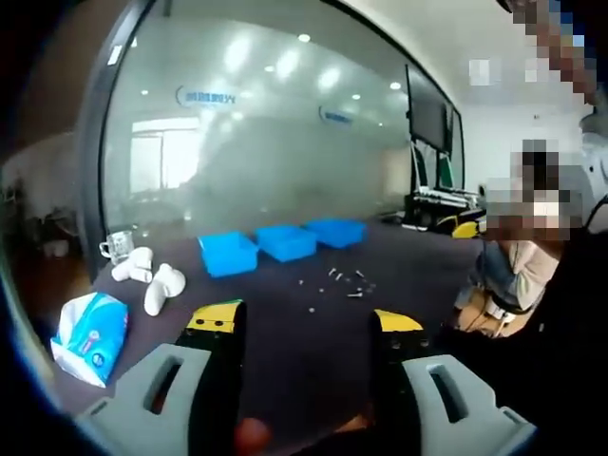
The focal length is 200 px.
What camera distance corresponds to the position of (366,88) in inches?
40.62

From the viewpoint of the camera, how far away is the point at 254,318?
10.48 inches

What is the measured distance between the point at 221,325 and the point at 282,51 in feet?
3.389

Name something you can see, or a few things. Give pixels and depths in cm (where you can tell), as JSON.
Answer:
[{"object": "person", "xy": [513, 275]}, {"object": "tissue pack", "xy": [90, 332]}, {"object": "glass mug", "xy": [116, 248]}, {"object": "dark table", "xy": [285, 342], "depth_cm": 22.1}]

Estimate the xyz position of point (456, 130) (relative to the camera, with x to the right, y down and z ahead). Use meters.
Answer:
(2.393, -1.476, 2.396)

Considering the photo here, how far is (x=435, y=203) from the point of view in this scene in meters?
0.788

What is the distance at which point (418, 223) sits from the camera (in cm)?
85.1

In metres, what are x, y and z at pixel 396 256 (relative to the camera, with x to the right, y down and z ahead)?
(0.234, 0.096, 0.502)

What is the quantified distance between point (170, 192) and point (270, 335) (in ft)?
1.983

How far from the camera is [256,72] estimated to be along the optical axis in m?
0.650

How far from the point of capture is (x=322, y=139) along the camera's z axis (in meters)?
0.910

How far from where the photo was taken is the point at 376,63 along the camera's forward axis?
105.7cm

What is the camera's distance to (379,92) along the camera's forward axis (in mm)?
1112

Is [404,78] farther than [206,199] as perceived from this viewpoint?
Yes

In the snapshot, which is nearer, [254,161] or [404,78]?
[254,161]

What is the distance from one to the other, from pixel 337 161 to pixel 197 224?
719 millimetres

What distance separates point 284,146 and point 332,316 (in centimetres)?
71.3

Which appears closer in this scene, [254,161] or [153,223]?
[153,223]
